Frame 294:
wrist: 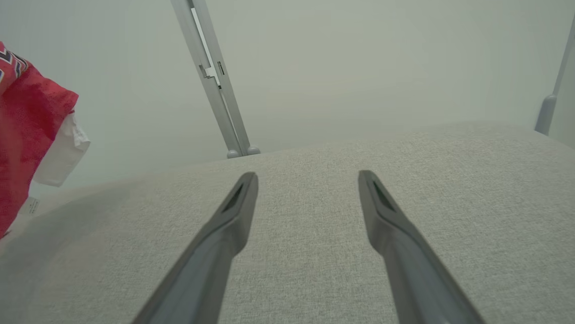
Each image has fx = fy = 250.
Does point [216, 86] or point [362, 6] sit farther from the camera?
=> Probably point [216, 86].
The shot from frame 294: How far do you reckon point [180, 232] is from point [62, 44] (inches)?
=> Straight line: 27.7 inches.
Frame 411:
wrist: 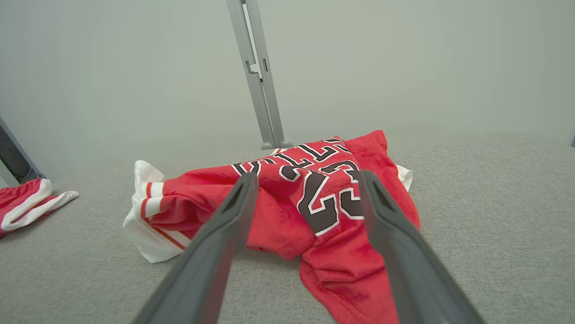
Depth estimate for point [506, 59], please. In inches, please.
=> Somewhere near 24.0 inches.
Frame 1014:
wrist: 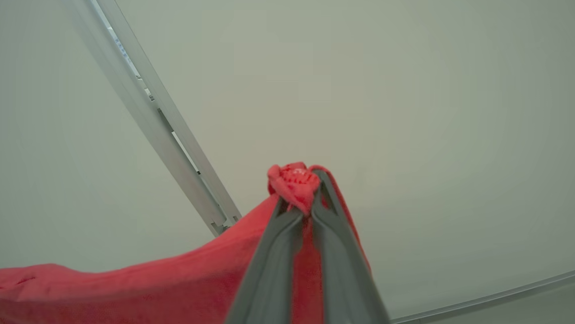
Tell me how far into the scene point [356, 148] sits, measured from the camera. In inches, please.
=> Roughly 16.8 inches from the viewpoint.
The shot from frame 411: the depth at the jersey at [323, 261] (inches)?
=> 8.4 inches from the camera.
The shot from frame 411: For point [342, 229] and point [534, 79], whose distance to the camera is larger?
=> Point [534, 79].
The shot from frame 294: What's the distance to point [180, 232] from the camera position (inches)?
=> Around 11.7 inches.
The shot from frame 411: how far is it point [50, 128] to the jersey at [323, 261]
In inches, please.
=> Around 45.8 inches, point to point.
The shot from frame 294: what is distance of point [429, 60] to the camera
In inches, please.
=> 25.2 inches.
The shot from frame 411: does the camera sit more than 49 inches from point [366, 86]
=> no
